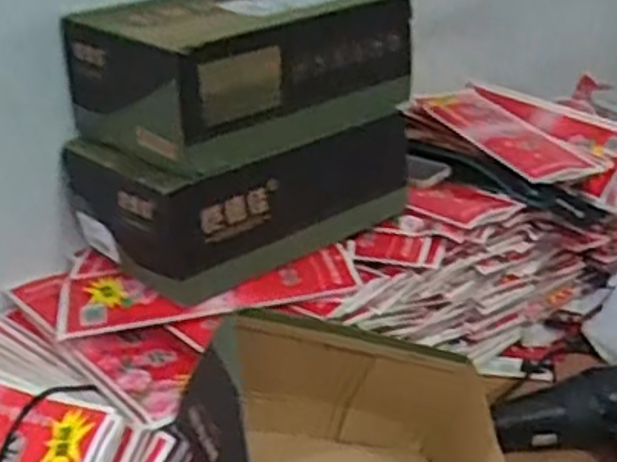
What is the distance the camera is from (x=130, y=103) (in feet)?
2.849

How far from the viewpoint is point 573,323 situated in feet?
3.936

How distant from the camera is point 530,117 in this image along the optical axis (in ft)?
4.168

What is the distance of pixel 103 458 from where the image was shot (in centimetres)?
76.5

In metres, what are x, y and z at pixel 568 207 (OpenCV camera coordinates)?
(0.344, -0.031, 1.149)

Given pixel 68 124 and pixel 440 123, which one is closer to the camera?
pixel 68 124

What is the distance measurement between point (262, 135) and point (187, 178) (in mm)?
92

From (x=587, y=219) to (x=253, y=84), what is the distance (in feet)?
1.882

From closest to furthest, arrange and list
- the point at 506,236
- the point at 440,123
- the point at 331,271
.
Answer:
the point at 331,271 → the point at 506,236 → the point at 440,123

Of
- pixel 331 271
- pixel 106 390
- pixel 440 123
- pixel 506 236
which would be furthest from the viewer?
pixel 440 123

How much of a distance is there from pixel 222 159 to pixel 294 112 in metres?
0.093

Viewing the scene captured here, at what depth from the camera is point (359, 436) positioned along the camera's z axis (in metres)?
0.922

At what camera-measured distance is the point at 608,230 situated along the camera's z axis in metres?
1.245

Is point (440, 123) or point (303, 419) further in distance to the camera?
point (440, 123)

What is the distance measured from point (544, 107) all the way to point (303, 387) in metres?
0.664

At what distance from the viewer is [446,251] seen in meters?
0.997

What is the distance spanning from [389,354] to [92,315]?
0.297 metres

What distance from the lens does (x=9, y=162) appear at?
1.035 metres

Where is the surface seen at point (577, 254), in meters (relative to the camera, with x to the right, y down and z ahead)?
(0.375, 0.033, 1.210)

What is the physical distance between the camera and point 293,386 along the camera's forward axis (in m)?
0.857

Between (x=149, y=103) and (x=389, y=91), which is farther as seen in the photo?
(x=389, y=91)

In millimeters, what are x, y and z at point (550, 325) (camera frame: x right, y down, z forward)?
(331, 129, 1189)

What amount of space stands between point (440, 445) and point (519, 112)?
542 millimetres
